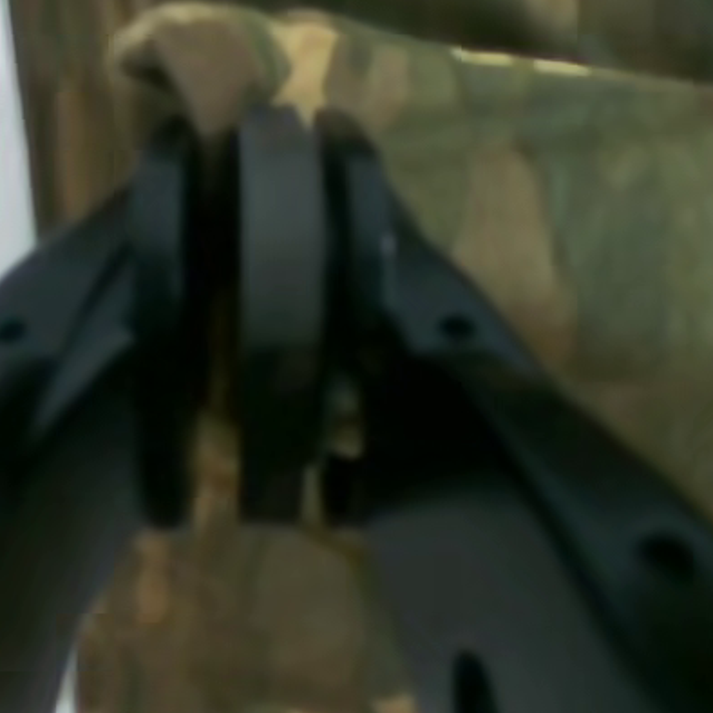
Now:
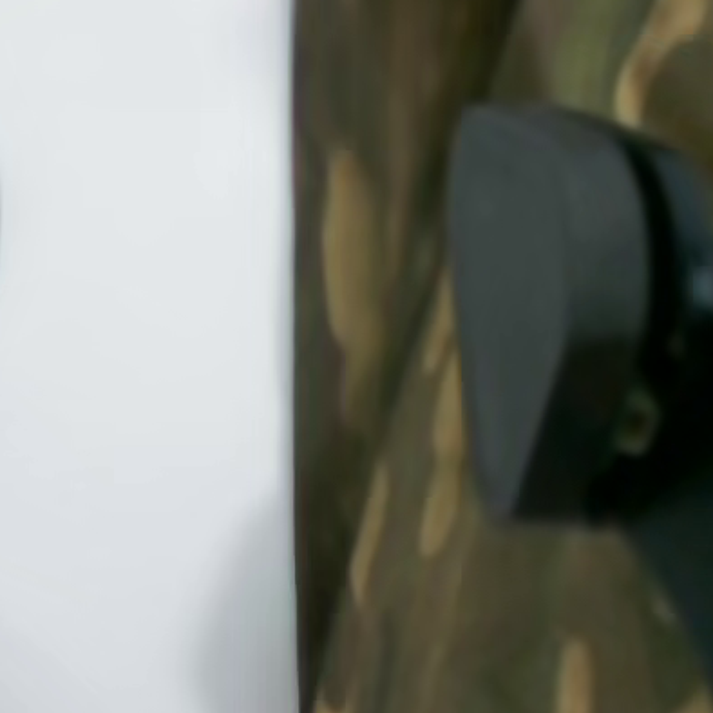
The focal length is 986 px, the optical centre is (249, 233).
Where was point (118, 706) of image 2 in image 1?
out of view
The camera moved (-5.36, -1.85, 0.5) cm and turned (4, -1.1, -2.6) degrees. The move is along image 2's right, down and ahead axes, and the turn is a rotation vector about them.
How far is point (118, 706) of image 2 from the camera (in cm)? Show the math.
Match in image 1: out of view, so can't triangulate
Depth by eye: about 22.4 cm
